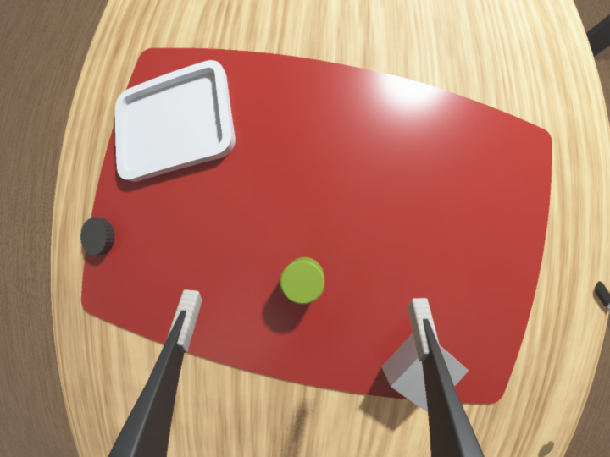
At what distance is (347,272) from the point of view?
0.242 metres

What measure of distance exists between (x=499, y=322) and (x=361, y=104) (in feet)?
0.753

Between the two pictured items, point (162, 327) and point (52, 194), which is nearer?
point (162, 327)

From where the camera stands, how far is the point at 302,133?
247 millimetres

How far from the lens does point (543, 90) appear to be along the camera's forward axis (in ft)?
0.787

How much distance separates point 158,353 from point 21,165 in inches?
71.25

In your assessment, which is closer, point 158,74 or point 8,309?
point 158,74

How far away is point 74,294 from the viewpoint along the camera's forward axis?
256mm

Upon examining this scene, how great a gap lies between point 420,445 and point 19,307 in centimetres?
198.1

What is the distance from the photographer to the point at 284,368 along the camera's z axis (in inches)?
9.54

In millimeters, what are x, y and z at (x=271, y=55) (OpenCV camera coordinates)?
(-30, -157, 250)

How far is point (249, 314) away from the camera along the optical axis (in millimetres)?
245

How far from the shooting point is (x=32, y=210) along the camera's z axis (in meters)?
1.194

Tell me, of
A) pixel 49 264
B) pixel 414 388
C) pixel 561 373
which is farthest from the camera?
pixel 49 264

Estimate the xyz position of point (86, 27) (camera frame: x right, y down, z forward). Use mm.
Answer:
(-1263, -1165, 1214)

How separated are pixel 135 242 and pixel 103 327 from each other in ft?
0.326

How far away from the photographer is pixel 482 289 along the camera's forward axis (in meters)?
0.236
